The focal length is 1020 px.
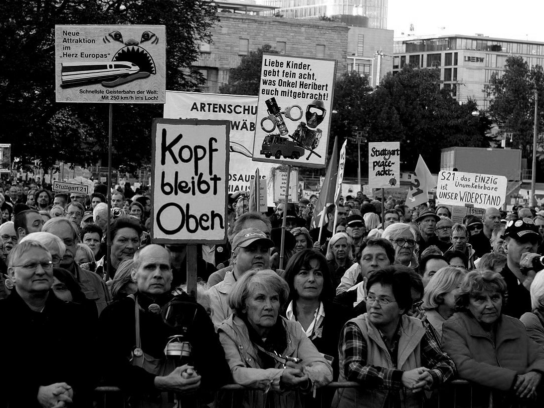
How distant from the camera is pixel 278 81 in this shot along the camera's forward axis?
10.3 meters

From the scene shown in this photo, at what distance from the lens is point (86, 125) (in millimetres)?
34877

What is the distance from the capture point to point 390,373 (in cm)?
545

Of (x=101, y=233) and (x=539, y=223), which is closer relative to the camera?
(x=101, y=233)

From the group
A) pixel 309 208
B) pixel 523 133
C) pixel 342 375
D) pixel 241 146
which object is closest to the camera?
pixel 342 375

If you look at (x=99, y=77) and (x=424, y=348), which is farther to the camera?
(x=99, y=77)

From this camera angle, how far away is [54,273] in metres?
5.97

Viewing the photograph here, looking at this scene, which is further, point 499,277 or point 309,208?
point 309,208

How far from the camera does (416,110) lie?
7615 cm

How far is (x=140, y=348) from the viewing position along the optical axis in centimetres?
524

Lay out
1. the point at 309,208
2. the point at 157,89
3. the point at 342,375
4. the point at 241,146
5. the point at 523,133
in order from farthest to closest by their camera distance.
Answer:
the point at 523,133 > the point at 309,208 > the point at 241,146 > the point at 157,89 > the point at 342,375

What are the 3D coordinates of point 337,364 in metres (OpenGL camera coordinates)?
(0.39, -0.96, -6.08)

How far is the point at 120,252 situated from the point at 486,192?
36.6ft

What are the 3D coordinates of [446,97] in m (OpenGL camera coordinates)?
(13.33, 8.20, -78.29)

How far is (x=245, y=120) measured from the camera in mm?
14187

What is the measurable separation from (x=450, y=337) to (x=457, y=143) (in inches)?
2848

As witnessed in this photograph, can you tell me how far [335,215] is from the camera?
14.0 metres

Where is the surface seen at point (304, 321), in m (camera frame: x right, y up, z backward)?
(0.20, -0.72, -6.21)

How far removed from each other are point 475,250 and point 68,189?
782cm

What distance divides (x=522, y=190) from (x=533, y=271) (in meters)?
70.7

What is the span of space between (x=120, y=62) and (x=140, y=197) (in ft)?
23.5

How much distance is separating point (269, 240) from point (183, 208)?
3.02ft

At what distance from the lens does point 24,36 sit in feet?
106
